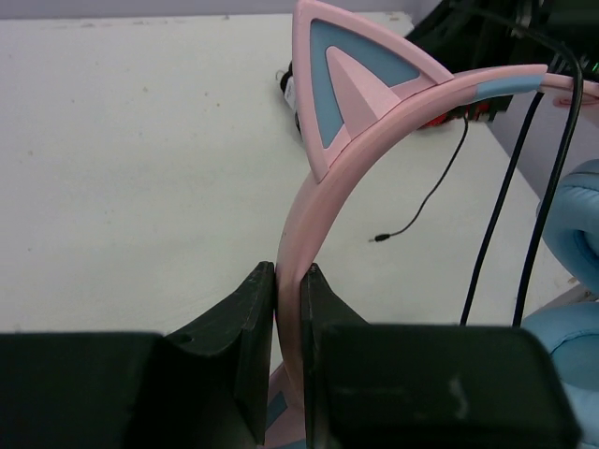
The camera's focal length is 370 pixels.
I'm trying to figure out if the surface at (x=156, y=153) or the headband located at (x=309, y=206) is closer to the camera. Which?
The headband located at (x=309, y=206)

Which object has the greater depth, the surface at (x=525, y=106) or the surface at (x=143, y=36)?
The surface at (x=525, y=106)

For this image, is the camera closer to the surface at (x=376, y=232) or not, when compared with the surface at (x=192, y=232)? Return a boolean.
False

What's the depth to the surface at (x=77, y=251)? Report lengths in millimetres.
414 mm

